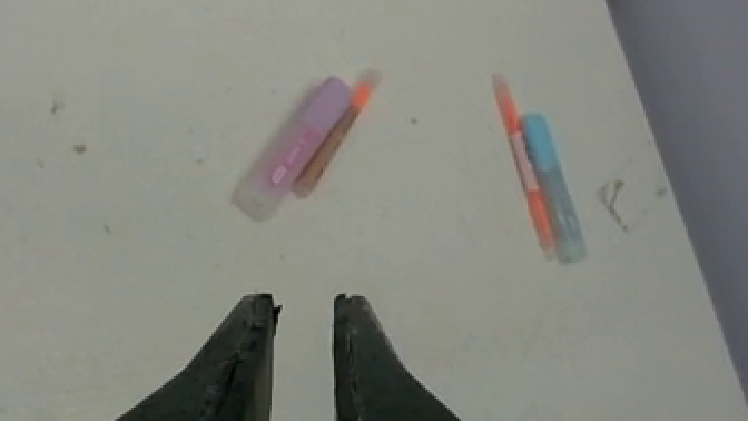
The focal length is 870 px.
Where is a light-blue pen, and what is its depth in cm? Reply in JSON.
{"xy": [568, 241], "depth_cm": 66.8}
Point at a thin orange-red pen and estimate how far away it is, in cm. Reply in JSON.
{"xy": [499, 85], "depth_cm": 69.8}
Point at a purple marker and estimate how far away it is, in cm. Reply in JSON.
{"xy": [297, 141], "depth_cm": 54.4}
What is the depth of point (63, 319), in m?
0.435
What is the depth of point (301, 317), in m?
0.514
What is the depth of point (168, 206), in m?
0.493
